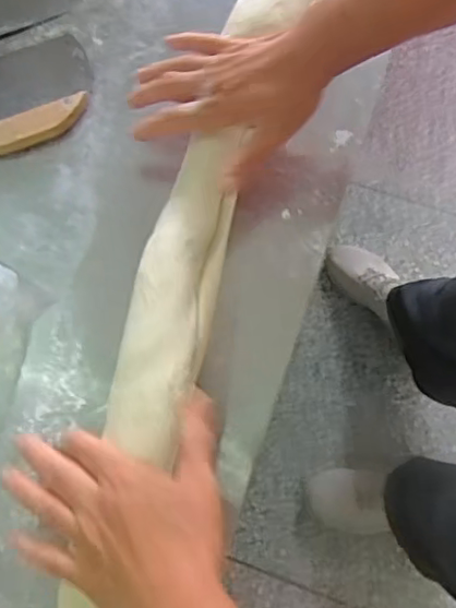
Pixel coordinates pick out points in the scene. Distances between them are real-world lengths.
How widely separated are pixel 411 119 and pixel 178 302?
3.569ft

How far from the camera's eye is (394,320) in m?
1.19

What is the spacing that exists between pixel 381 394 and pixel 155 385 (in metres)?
0.91

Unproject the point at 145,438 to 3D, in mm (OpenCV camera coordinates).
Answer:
(-59, 92, 465)

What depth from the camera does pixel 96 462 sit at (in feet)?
1.50

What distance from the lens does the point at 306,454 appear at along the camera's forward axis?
4.139ft

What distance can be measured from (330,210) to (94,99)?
9.54 inches

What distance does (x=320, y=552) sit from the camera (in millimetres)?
1240

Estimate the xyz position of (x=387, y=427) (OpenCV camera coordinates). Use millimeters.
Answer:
(298, 226, 1290)

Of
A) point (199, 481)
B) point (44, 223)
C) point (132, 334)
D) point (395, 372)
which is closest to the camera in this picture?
point (199, 481)

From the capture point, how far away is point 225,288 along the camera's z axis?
1.829ft

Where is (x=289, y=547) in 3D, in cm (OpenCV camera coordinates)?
(10.6, 42.8, 123.8)

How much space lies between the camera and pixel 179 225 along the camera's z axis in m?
0.51

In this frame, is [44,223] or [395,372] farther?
[395,372]

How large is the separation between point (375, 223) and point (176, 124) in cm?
93.3

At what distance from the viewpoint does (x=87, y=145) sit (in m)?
0.57

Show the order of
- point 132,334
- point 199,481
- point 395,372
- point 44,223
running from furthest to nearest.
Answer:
point 395,372, point 44,223, point 132,334, point 199,481

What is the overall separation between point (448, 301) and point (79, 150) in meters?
0.57

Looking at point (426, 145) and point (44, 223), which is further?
point (426, 145)

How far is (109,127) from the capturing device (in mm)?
579

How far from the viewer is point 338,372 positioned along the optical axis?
4.328 feet

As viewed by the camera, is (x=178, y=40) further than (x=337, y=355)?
No

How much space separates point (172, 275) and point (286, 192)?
0.466 ft
